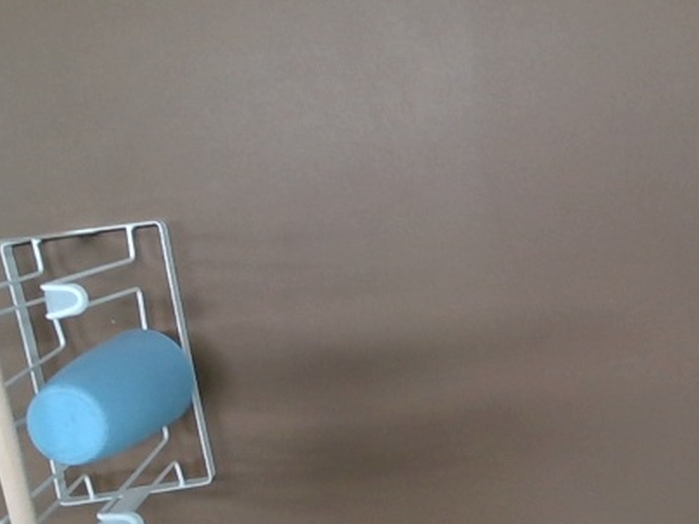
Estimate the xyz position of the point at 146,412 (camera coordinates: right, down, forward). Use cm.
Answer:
(-13.7, 10.3, 46.5)

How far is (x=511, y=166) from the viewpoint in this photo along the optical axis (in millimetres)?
547

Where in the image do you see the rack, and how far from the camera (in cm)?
(177,324), 57.0 cm

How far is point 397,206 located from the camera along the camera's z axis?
55.5 cm

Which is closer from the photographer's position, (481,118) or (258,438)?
(481,118)

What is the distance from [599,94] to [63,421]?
461mm

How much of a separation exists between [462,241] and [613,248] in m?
0.128

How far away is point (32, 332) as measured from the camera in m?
0.574

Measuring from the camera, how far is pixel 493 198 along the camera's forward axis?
550 millimetres

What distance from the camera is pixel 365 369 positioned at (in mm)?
570

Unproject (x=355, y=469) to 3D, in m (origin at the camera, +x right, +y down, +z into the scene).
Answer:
(0.006, 0.181, 0.579)

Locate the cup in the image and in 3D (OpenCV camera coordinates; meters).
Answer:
[109,402], at (-0.150, 0.089, 0.434)

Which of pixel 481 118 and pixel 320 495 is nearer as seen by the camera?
pixel 481 118

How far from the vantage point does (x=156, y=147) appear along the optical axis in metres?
0.561

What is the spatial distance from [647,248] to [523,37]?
203mm

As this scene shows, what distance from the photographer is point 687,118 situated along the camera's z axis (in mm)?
535

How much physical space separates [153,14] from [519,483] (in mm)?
495

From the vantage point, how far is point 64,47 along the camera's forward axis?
0.557 m
